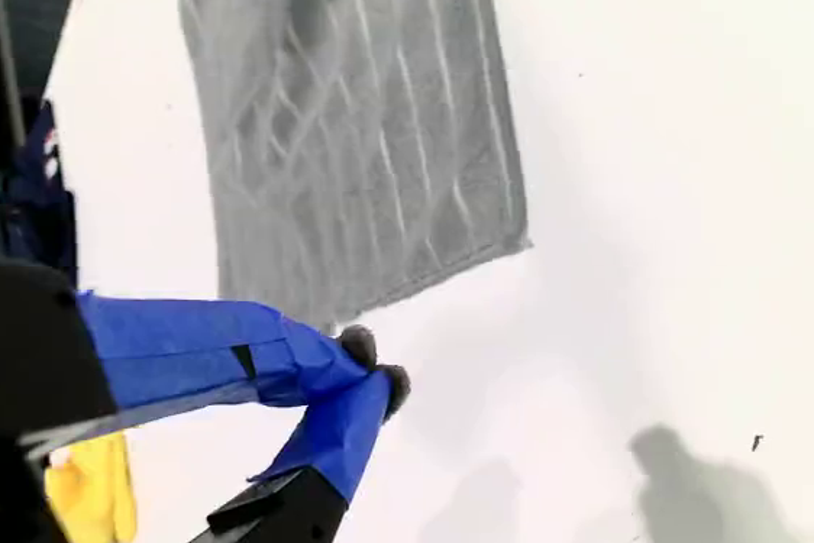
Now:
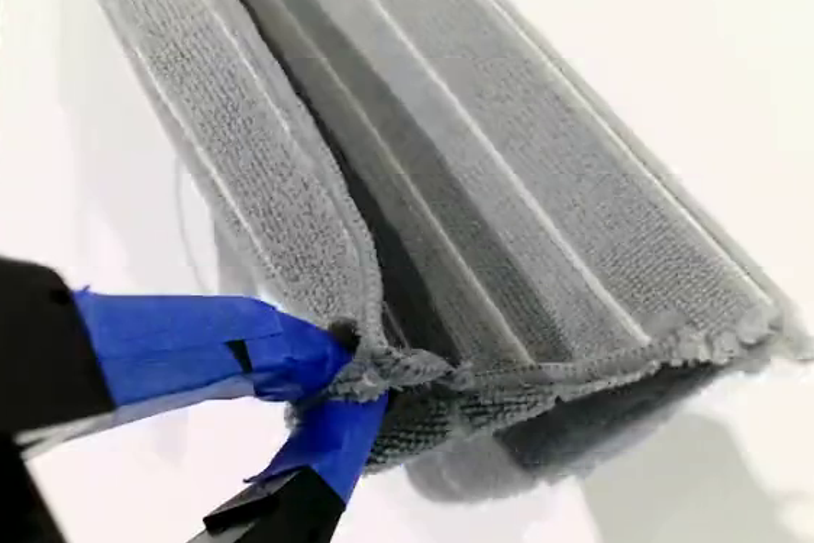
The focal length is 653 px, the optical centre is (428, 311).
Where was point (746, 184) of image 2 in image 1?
out of view
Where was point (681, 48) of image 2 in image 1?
out of view
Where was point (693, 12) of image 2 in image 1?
out of view
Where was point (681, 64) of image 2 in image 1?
out of view
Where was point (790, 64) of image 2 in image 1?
out of view
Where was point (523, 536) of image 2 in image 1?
[632, 208]
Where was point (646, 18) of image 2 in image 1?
out of view
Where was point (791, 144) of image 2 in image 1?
out of view
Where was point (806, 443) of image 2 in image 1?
out of view
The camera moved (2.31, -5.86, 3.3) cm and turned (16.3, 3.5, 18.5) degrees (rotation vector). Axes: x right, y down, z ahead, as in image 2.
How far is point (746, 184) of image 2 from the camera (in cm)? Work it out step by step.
Same point in image 1: out of view, so can't triangulate
Estimated depth ≈ 15.9 cm
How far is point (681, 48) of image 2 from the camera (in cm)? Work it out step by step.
Same point in image 1: out of view, so can't triangulate
Estimated depth ≈ 16.6 cm
